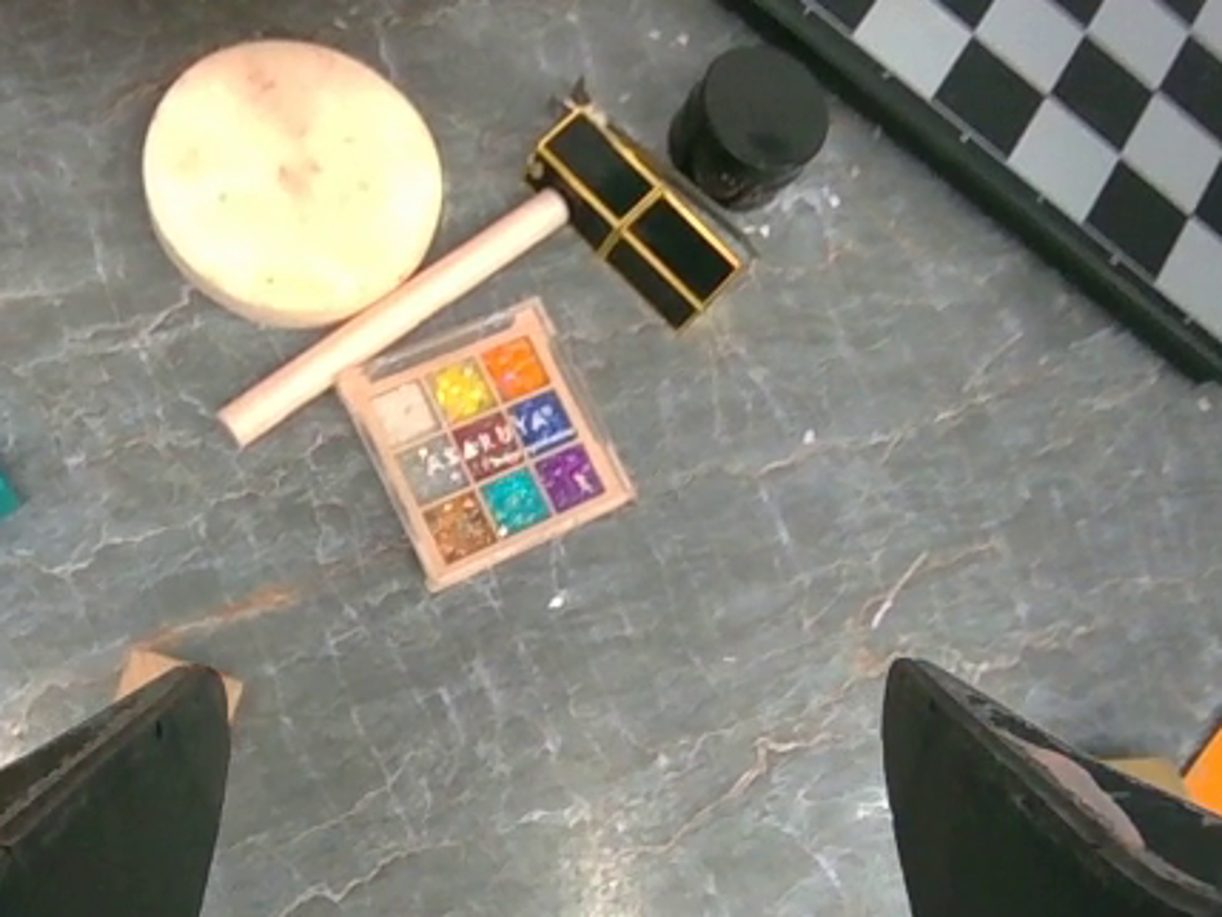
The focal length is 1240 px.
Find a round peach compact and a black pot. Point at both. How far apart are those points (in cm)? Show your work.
Round peach compact: at (291, 177), depth ~ 36.9 cm
Black pot: at (747, 115), depth ~ 39.6 cm
Gap across the image ~ 14.4 cm
Depth gap = 39.6 - 36.9 = 2.7 cm
Distance = sqrt(gap across the image**2 + depth gap**2) = sqrt(14.4**2 + 2.7**2) = 14.7 cm
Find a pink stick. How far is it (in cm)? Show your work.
Position in the image: (397, 317)
Opposite edges: (228, 431), (563, 199)
Apparent size = sqrt((563 - 228)**2 + (431 - 199)**2) = 407 px
Physical size ~ 12.9 cm
Depth = focal length * physical size / apparent size = 1240 * 12.9 / 407 = 39.3 cm
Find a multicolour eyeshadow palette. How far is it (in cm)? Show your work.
Position in the image: (494, 442)
Opposite edges: (436, 339), (535, 544)
Apparent size = sqrt((535 - 436)**2 + (544 - 339)**2) = 228 px
Physical size ~ 7.1 cm
Depth = focal length * physical size / apparent size = 1240 * 7.1 / 228 = 38.6 cm
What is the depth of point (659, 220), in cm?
39.1
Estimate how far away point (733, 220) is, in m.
0.424
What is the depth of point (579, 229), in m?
0.401
